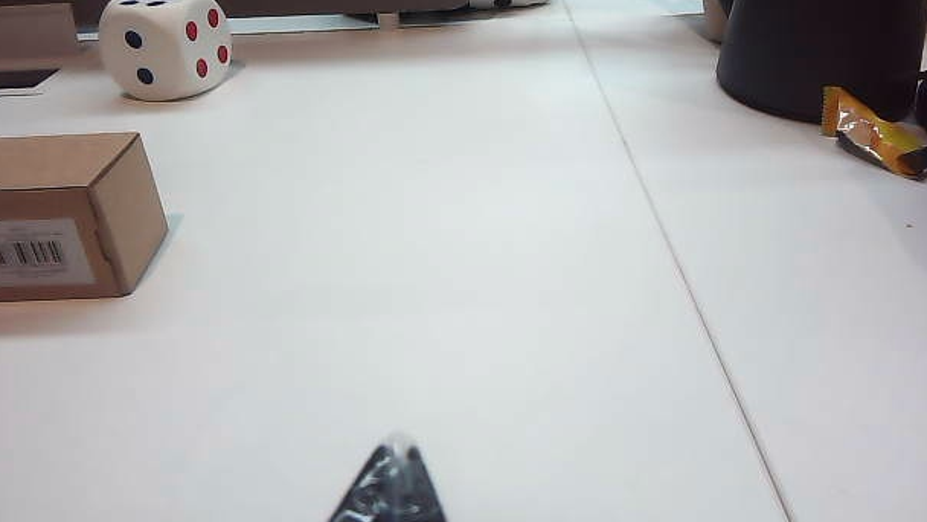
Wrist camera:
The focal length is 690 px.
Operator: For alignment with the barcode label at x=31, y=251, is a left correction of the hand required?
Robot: Yes.
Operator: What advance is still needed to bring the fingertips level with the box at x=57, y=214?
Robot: 22.0 cm.
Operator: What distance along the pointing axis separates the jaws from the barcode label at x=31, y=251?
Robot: 21.8 cm.
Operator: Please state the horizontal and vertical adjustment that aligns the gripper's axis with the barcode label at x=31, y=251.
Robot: Left 21.6 cm and down 13.7 cm.
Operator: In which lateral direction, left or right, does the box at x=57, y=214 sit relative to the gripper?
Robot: Left.
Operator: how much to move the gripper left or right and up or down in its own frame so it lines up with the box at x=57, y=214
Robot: Left 19.7 cm and down 11.5 cm.
